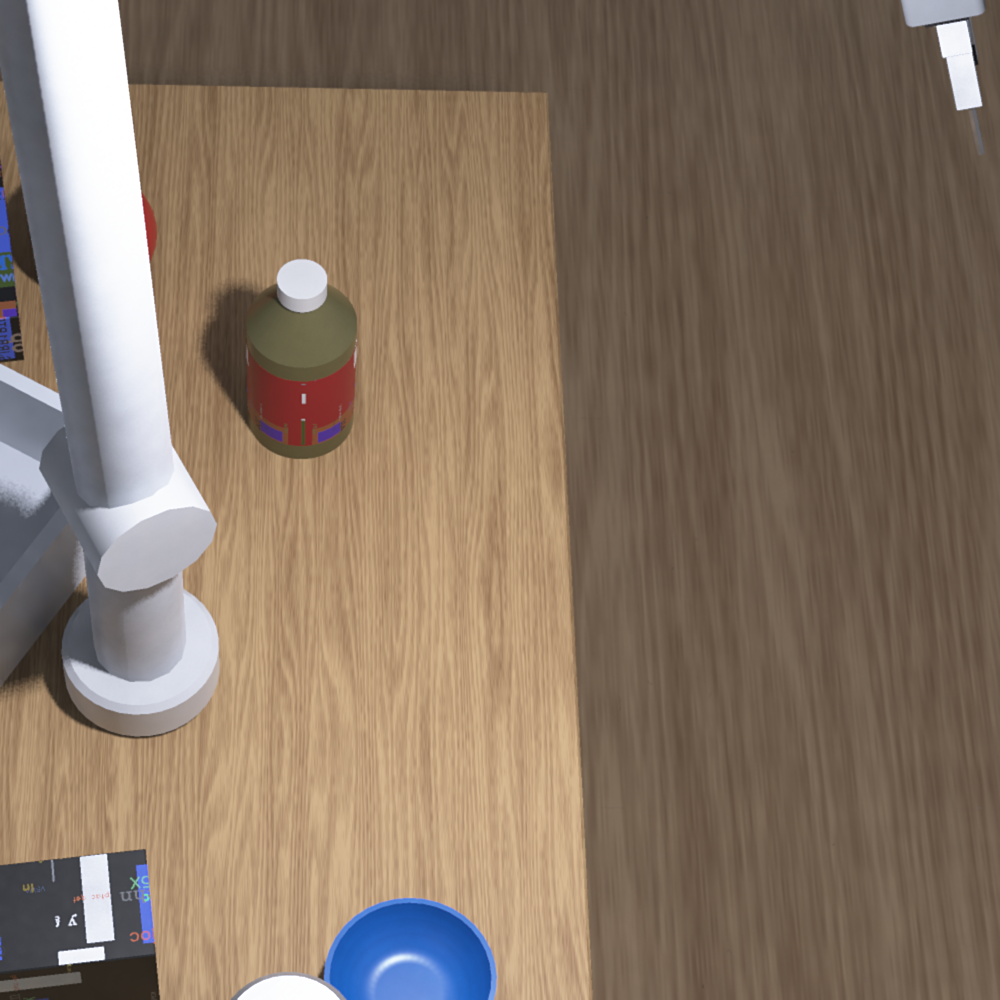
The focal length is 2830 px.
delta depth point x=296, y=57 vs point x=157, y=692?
roughly 1.11 metres
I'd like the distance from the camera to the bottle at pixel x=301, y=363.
roughly 1.71 metres
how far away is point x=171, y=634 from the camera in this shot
roughly 1.63 metres
